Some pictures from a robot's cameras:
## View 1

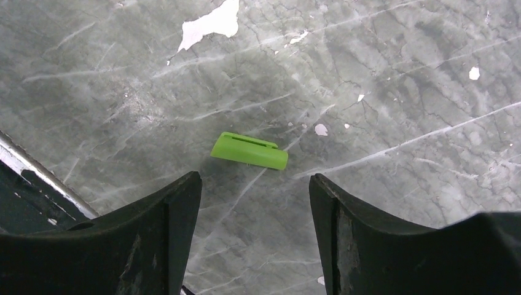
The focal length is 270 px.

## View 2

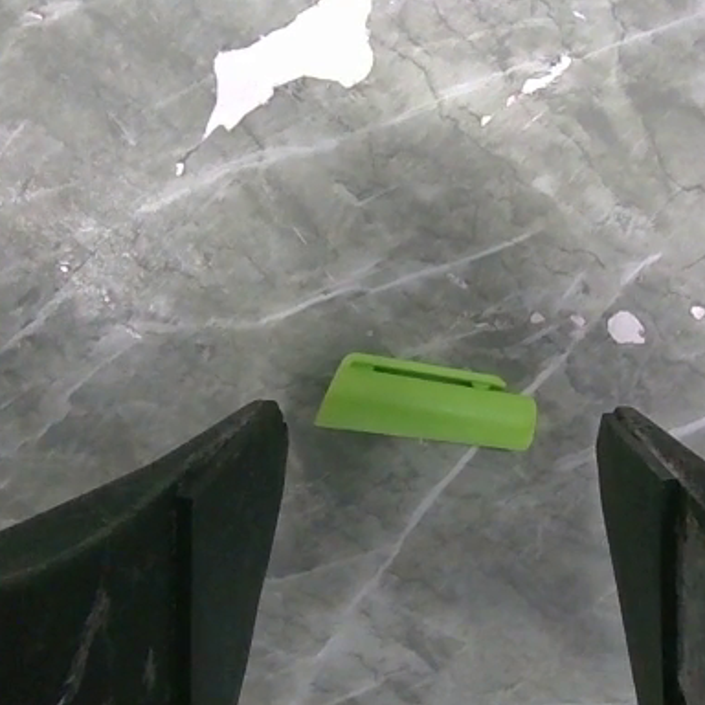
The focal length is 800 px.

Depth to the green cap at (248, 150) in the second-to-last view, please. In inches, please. Around 5.7 in.
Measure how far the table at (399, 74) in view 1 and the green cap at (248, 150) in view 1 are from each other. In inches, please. Straight line: 3.8 in.
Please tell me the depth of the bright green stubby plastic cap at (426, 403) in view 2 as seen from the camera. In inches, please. 6.0 in or so.
